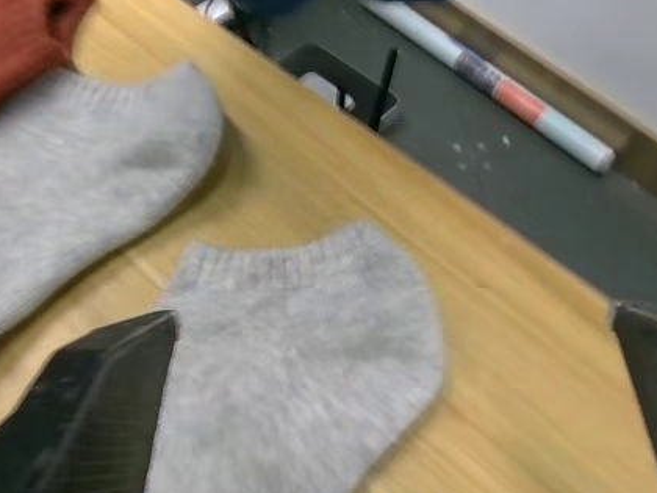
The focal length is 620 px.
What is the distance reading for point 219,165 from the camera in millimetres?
240

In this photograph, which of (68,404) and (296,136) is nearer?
(68,404)

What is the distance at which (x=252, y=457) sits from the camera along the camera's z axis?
0.178 metres

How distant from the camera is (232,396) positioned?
18.8 cm

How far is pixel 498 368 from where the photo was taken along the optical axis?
19.3cm

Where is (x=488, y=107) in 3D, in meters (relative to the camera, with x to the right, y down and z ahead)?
(0.296, -0.257, 1.123)

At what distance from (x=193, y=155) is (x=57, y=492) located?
0.581ft

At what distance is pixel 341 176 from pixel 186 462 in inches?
4.65

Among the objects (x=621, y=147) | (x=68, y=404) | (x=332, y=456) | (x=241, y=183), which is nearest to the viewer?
(x=68, y=404)

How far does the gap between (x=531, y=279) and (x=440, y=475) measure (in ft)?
0.250

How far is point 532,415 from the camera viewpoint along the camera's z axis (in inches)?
7.26

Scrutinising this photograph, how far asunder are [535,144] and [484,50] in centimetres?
20.7

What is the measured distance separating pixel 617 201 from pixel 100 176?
99.4cm

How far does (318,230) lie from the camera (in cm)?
22.4

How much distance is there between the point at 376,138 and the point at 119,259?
110mm

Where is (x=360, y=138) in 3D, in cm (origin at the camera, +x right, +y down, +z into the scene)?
(1.3, -4.4, 24.8)

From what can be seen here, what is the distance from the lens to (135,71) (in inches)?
10.53

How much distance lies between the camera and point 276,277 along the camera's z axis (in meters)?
0.212

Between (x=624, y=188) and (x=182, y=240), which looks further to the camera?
(x=624, y=188)

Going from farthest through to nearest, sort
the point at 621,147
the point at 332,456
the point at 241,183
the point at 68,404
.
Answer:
1. the point at 621,147
2. the point at 241,183
3. the point at 332,456
4. the point at 68,404

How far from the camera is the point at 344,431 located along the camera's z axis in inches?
7.13

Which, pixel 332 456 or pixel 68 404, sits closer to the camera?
pixel 68 404

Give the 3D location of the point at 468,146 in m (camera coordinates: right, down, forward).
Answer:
(0.247, -0.177, 1.076)
